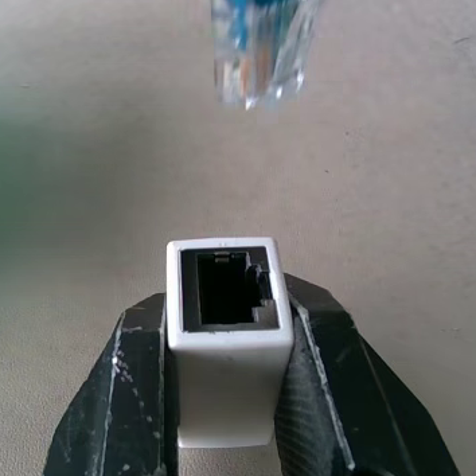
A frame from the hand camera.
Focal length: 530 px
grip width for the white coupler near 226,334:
18 millimeters.
